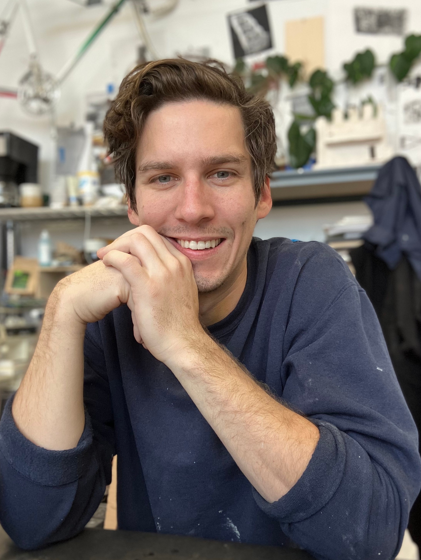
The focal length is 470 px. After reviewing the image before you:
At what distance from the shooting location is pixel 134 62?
252 centimetres

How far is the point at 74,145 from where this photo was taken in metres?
2.51

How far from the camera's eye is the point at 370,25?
2189mm

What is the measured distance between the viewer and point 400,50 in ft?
6.98

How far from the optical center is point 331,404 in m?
0.65

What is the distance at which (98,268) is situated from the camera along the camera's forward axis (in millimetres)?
755

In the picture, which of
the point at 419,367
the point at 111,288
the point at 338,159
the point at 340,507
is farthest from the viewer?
the point at 338,159

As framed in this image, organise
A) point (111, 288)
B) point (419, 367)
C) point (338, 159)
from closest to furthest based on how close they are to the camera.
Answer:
point (111, 288), point (419, 367), point (338, 159)

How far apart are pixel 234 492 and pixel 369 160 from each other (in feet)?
5.10

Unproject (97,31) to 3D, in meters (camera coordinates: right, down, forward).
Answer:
(-0.57, -1.25, 2.39)

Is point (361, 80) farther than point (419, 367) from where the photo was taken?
Yes

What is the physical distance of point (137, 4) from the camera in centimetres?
238

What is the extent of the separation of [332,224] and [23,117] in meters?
1.85

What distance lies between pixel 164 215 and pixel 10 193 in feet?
5.68

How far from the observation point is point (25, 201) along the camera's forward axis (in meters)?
2.30

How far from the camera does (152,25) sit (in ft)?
8.26

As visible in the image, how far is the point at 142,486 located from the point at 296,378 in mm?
362

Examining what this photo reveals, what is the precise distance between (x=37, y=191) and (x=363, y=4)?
1.78 metres

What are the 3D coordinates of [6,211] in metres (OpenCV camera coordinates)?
(-0.97, -0.32, 2.24)

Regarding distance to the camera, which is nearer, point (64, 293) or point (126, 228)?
point (64, 293)

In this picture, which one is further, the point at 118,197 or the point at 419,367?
the point at 118,197

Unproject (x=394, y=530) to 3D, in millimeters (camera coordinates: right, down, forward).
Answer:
(234, 318, 604)

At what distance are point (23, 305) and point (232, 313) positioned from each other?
5.59ft
